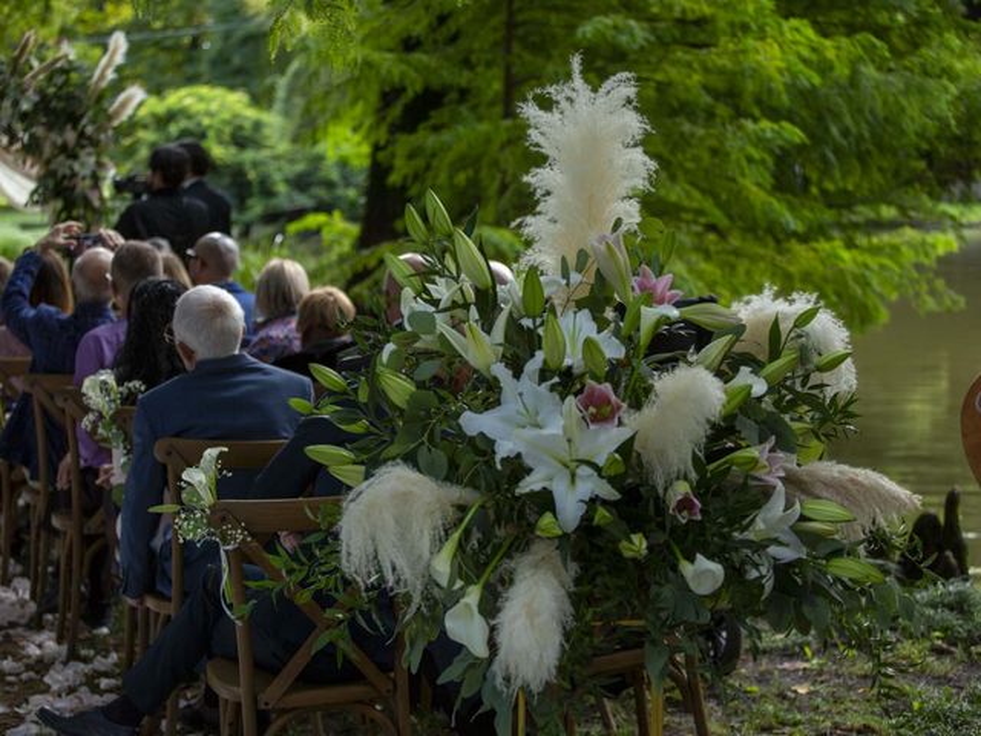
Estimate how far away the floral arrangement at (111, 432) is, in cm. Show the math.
Endpoints: (136, 380), (112, 488)
True size ~ 37.3 cm
Size in the image = sqrt((136 - 112)**2 + (488 - 380)**2) = 111 px
Focal length ~ 2800 px
Depth = focal length * true size / size in the image = 2800 * 37.3 / 111 = 940.9 cm
